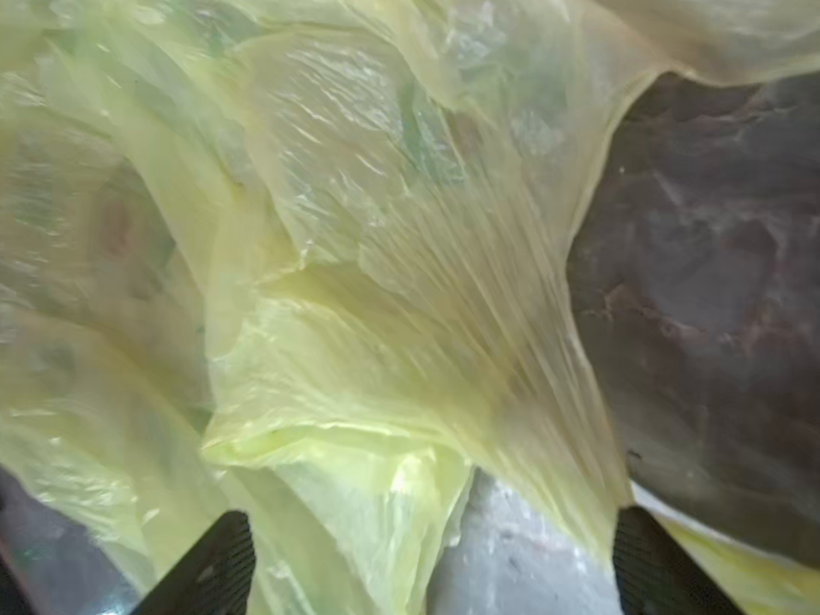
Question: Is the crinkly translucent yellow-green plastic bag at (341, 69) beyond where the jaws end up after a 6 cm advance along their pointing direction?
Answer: yes

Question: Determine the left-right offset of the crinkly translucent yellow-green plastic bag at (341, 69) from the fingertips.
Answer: left by 2.4 cm

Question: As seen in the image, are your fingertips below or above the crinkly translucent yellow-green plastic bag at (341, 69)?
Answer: below

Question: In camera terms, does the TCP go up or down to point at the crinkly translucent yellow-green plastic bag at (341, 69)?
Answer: up

